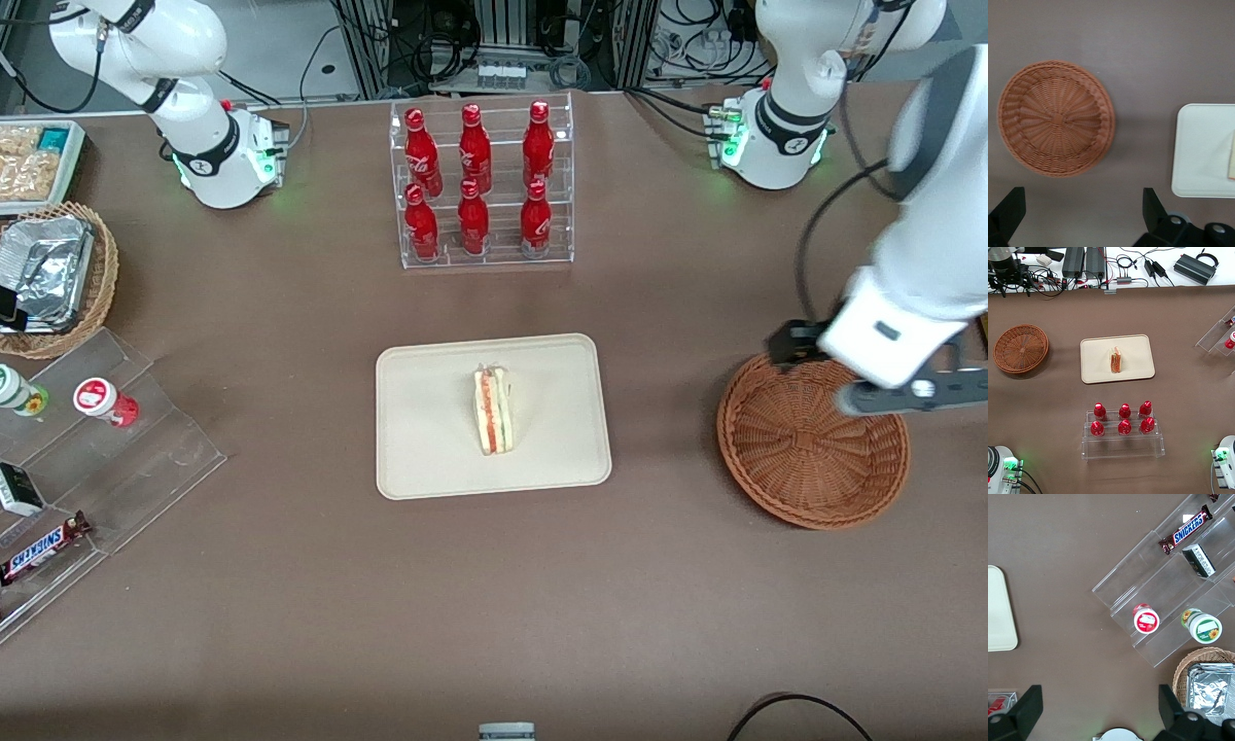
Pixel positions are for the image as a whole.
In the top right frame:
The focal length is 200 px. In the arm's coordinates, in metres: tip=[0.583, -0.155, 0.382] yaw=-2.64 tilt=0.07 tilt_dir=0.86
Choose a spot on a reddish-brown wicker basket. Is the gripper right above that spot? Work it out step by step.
Reddish-brown wicker basket: pixel (1055, 118)
Spot straight below the gripper: (1103, 120)
Error right in the picture ≈ -0.127 m
Error up in the picture ≈ 0.003 m
Picture right, in the arm's axes = (cos(yaw), sin(yaw)) = (cos(-2.64), sin(-2.64)) = (-0.877, -0.481)
Picture up, in the arm's axes = (-sin(yaw), cos(yaw)) = (0.481, -0.877)
Move = error right * picture right + error up * picture up = -0.127 * (-0.877, -0.481) + 0.003 * (0.481, -0.877) = (0.113, 0.058) m
New position = tip + move = (0.583, -0.155) + (0.113, 0.058) = (0.696, -0.097) m
Distance to move = sqrt(0.113^2 + 0.058^2) = 0.127 m
Lined up (within 0.02 m)? 0.127 >= 0.02, so no
